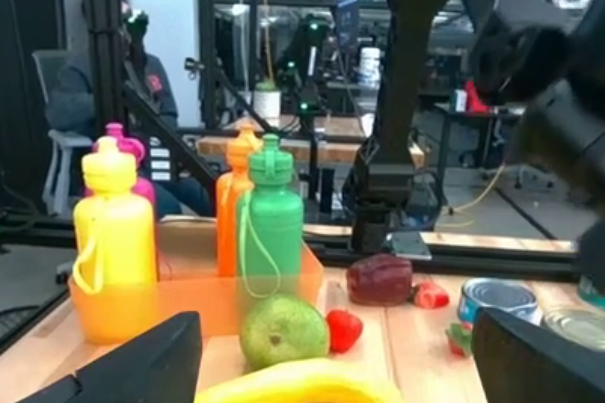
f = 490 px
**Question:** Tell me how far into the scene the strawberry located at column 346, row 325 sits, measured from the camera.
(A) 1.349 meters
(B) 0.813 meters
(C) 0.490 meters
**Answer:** C

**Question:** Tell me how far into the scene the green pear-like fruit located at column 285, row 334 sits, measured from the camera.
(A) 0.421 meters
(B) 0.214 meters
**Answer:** A

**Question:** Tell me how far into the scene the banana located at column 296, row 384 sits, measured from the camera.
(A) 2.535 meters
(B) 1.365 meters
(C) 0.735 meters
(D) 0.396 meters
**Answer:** D

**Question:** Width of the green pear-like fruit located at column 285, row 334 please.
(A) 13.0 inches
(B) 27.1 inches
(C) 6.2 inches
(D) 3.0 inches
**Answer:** D

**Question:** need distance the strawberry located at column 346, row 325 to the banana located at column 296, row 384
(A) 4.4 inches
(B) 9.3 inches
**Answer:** A

